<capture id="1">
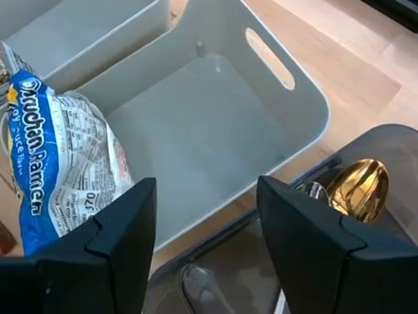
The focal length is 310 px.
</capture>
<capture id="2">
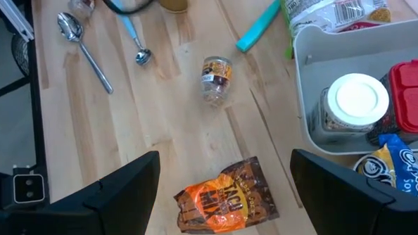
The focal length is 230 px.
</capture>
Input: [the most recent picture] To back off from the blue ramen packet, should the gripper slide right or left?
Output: left
